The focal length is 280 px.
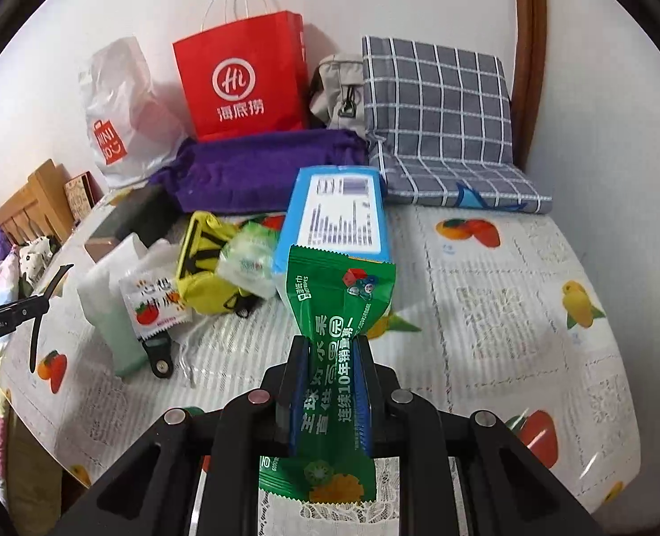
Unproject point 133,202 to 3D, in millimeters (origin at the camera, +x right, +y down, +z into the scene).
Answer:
(-263, -90, 293)

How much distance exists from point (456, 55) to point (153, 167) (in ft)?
2.028

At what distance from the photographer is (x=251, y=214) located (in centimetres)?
34.3

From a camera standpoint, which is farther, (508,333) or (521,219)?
(521,219)

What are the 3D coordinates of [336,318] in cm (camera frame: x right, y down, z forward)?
(0.3, 2.2, 11.8)

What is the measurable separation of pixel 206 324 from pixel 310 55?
55.0cm

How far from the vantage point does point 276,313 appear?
0.239 metres

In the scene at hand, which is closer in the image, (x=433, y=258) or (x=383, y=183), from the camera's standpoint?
(x=433, y=258)

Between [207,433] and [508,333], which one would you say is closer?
[207,433]

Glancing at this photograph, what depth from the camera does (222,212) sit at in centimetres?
33.4

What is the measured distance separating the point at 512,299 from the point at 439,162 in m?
0.267

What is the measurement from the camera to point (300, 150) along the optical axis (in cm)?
46.3

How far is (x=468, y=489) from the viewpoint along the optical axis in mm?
46

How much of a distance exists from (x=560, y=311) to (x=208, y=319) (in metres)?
0.353

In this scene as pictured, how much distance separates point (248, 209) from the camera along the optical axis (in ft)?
1.091

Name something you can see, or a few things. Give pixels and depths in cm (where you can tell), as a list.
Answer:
- purple towel [258, 171]: 42.4 cm
- strap [35, 336]
- blue tissue pack [337, 211]: 23.7 cm
- green wet-wipe packet [337, 300]: 12.1 cm
- yellow pouch [204, 264]: 22.7 cm

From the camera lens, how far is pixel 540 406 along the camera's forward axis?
0.497 ft

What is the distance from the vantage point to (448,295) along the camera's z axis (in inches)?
9.37
